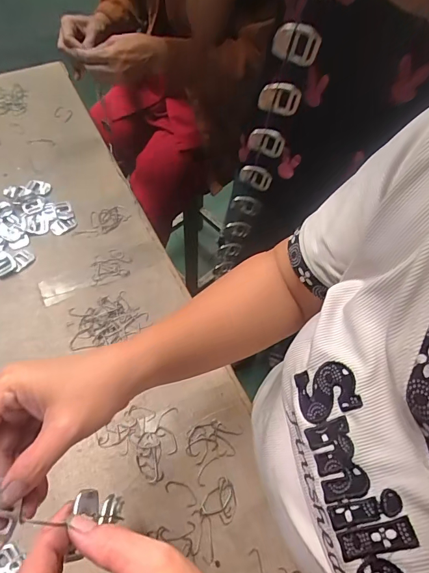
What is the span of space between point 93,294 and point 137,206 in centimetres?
17.4

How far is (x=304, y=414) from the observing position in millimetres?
286

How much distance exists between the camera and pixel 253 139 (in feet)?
1.421

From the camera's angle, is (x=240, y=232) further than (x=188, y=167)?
No

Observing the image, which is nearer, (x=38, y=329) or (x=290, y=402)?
(x=290, y=402)

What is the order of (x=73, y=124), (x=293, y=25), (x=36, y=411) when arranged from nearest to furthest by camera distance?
(x=36, y=411)
(x=293, y=25)
(x=73, y=124)

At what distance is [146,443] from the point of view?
465 mm

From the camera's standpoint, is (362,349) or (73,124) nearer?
(362,349)

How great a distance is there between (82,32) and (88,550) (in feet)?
2.485

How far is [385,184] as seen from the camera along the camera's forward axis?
0.829 feet

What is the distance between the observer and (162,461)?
1.497 ft

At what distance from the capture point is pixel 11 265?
58.3 centimetres

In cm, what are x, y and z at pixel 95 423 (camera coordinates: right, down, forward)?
(-7.6, 8.8, 25.4)

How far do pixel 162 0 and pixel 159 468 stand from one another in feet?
2.573

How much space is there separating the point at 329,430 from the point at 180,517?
252 mm

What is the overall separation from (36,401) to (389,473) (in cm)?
22.0

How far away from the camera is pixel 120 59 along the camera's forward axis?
0.611 meters

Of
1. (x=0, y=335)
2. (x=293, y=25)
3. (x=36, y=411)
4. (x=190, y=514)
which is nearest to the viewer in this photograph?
(x=36, y=411)

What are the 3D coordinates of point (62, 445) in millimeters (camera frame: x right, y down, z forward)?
(-93, 98, 244)

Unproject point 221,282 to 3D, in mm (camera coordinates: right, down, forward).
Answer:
(6, -3, 374)

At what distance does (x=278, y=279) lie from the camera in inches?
14.67

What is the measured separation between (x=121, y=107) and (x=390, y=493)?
2.795 ft

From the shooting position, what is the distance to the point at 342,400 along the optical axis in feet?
0.866
